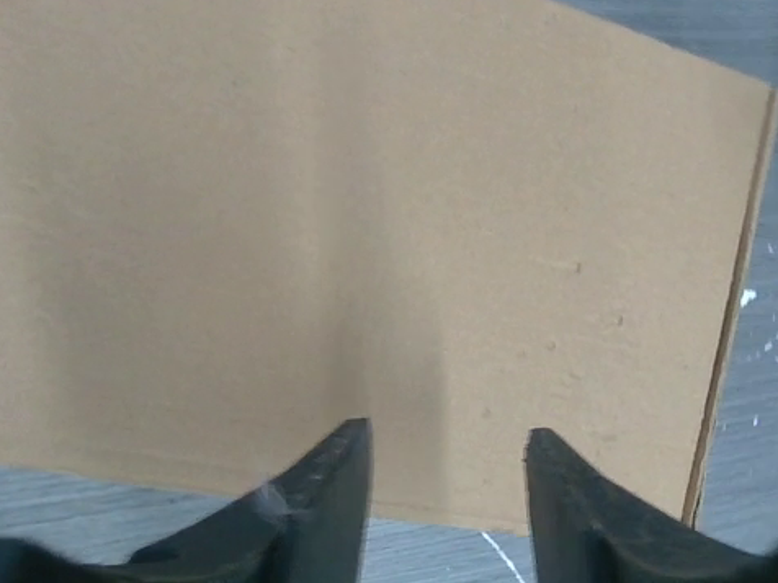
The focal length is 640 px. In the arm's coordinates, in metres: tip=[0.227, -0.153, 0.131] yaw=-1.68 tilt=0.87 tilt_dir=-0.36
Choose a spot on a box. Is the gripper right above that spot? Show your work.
Box: at (257, 203)
Where the gripper would land: (391, 400)
Gap right in the image ≈ -0.041 m
Gap up in the image ≈ 0.060 m
Image right, in the arm's axes = (cos(yaw), sin(yaw)) = (cos(-1.68), sin(-1.68)) = (-0.109, -0.994)
Image up, in the arm's axes = (-sin(yaw), cos(yaw)) = (0.994, -0.109)
Move = gap right × image right + gap up × image up = -0.041 × (-0.109, -0.994) + 0.060 × (0.994, -0.109) = (0.064, 0.034) m
Goal = tip + move = (0.227, -0.153) + (0.064, 0.034) = (0.291, -0.119) m
Distance to move = √(0.064² + 0.034²) = 0.072 m
Lined up (within 0.02 m)? 0.072 ≥ 0.02, so no
